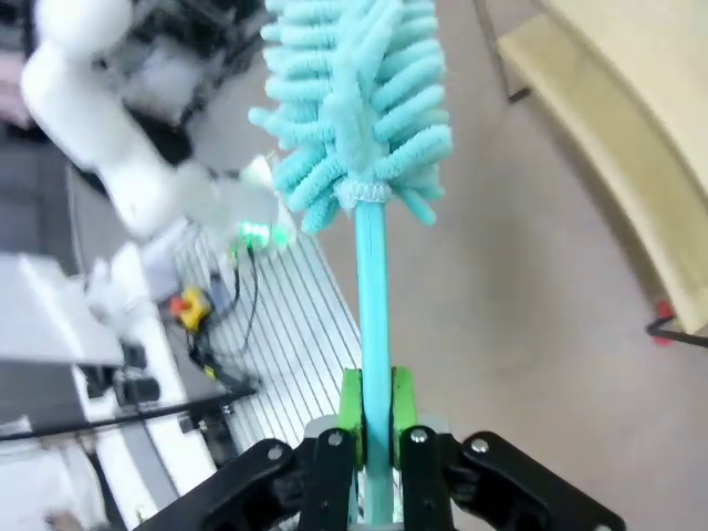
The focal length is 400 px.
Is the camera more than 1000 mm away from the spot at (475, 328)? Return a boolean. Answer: False
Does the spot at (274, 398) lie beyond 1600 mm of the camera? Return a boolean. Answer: False
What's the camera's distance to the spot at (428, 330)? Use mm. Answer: About 597 mm.
